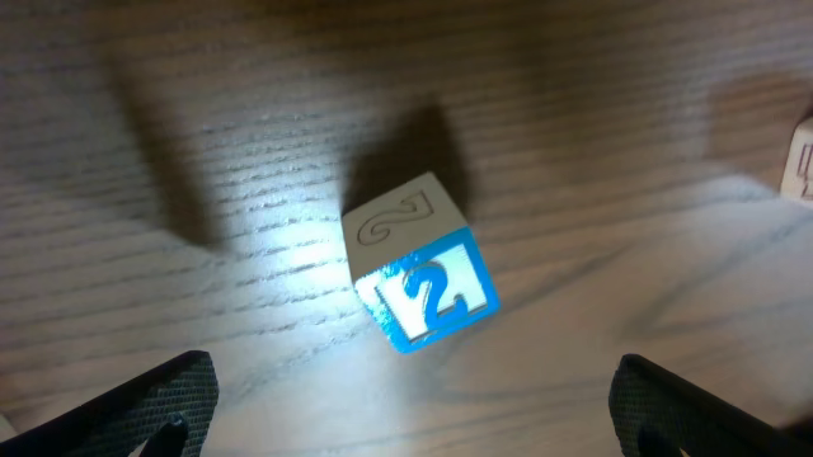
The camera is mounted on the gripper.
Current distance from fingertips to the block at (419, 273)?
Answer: 2.4 cm
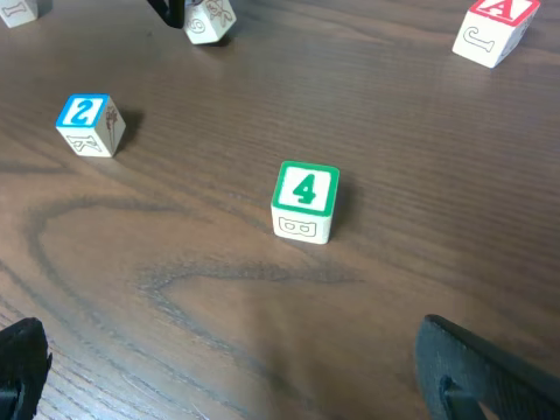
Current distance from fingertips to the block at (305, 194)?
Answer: 10.8 cm
